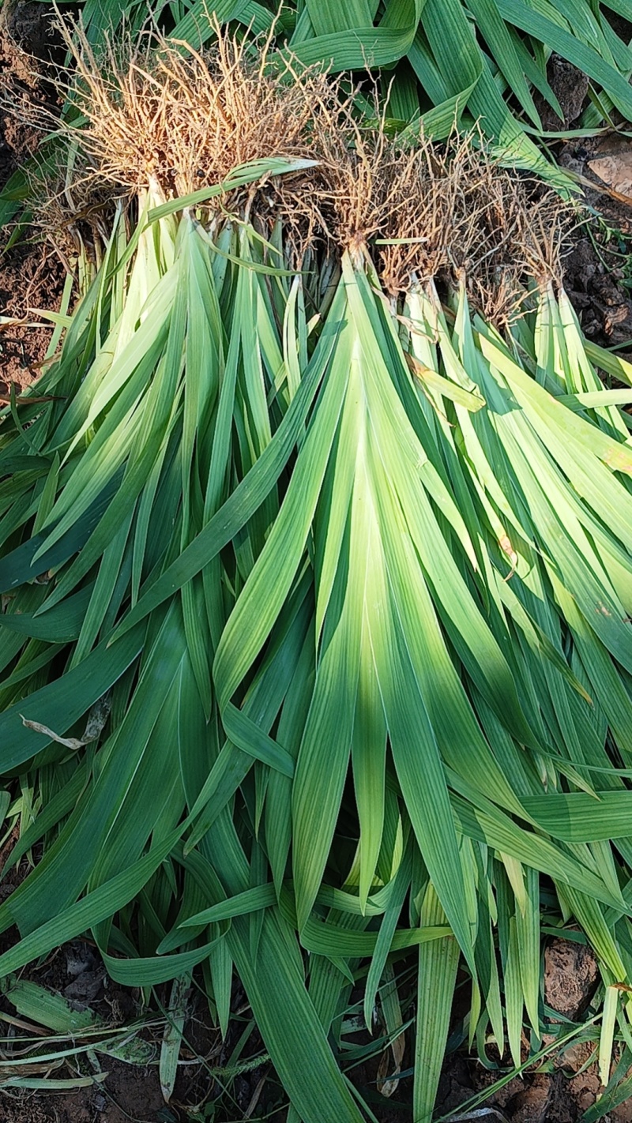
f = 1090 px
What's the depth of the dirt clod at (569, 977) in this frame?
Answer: ~68.1 centimetres
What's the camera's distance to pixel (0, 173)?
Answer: ~89.0 centimetres
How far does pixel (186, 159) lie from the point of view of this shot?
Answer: ~76.2 centimetres
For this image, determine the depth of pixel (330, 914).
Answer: ~64.9 centimetres
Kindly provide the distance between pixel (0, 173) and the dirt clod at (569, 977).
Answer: ~74.2 centimetres
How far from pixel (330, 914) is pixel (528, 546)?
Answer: ~27.3 centimetres
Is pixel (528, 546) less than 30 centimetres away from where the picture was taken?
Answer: nope
